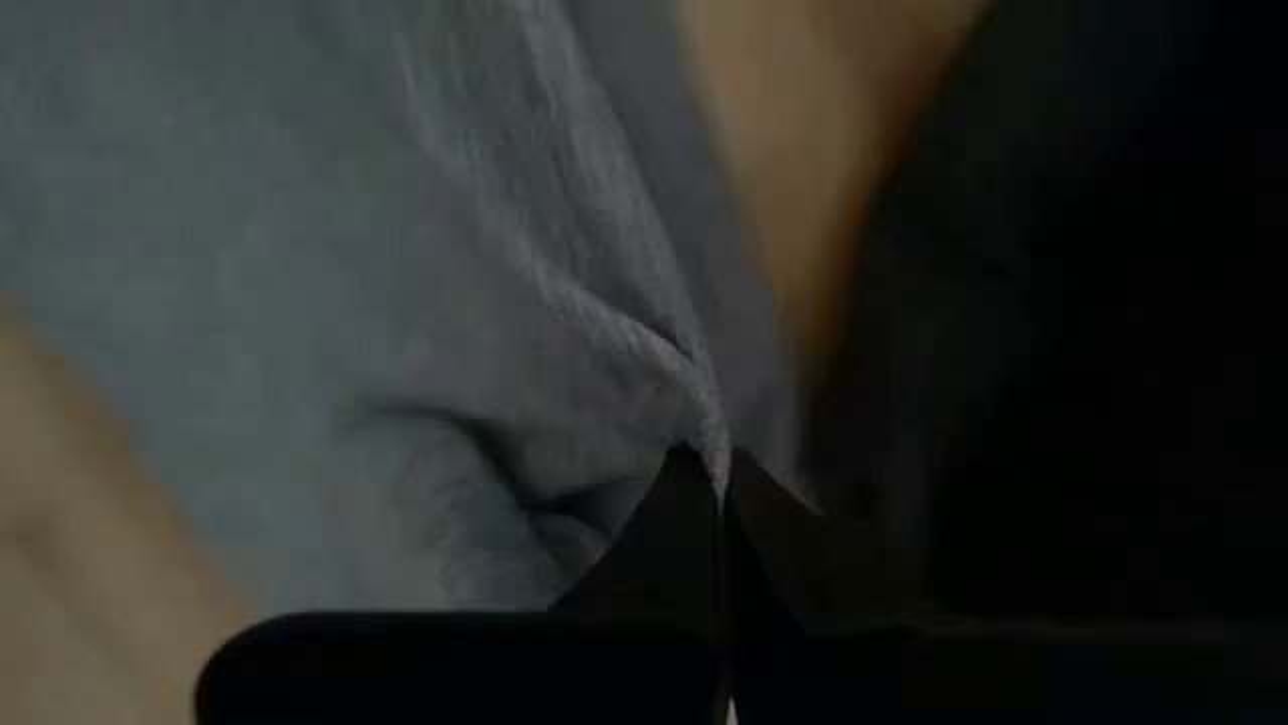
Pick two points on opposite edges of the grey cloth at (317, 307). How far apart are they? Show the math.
Physical span: about 22.5 cm
Edges: (21, 307), (771, 307)
Apparent span = 771 - 21 = 750 px
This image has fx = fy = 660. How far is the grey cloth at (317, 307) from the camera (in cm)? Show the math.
Distance from the camera = focal length * physical span / apparent span = 660 * 22.5 / 750 = 19.8 cm
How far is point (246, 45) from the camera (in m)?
0.180
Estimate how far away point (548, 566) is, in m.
0.204
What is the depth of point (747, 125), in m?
0.200
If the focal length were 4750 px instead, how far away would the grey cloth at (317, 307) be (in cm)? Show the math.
Distance from the camera = focal length * physical span / apparent span = 4750 * 22.5 / 750 = 142.5 cm
